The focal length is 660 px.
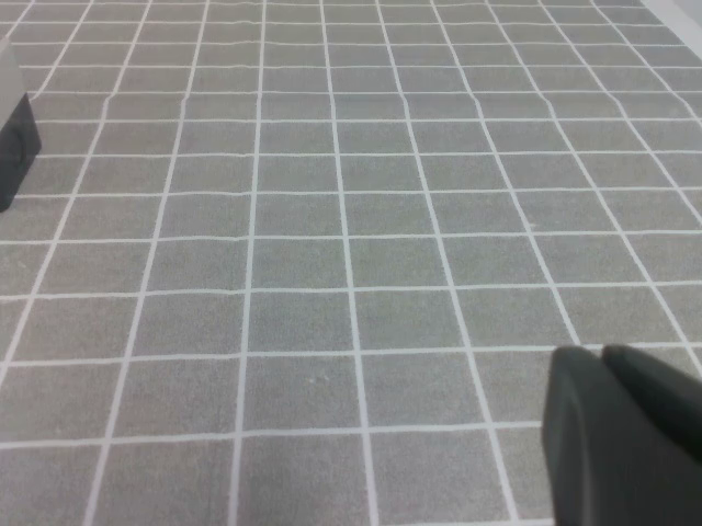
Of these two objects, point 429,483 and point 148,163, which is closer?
point 429,483

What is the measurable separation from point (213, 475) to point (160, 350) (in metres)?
0.07

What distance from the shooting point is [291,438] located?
249 millimetres

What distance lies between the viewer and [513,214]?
35.6cm

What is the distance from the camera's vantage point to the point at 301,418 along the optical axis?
0.26 meters

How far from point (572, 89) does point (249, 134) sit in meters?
0.23

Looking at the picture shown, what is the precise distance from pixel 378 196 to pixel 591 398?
0.28 meters

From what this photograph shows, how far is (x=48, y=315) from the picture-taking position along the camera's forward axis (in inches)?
11.55

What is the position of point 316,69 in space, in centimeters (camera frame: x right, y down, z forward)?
(-1.8, -14.4, 47.6)

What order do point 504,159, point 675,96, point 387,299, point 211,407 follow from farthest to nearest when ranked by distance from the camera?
point 675,96, point 504,159, point 387,299, point 211,407

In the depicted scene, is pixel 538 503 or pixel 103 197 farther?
pixel 103 197

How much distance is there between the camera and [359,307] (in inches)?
11.85

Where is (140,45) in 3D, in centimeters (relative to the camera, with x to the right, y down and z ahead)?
(-14.9, -16.8, 49.6)

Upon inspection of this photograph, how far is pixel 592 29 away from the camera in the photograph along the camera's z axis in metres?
0.54

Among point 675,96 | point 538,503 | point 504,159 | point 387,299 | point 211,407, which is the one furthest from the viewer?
point 675,96

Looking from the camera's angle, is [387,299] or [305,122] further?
[305,122]

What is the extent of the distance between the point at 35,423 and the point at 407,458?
0.14 metres

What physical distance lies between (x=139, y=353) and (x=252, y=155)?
0.515ft

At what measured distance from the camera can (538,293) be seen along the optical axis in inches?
12.27

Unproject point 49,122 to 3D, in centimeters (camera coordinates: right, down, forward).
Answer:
(-18.0, -9.2, 41.1)

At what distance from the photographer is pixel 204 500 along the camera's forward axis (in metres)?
0.23

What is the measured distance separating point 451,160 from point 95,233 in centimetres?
20.2

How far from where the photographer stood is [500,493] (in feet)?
0.77
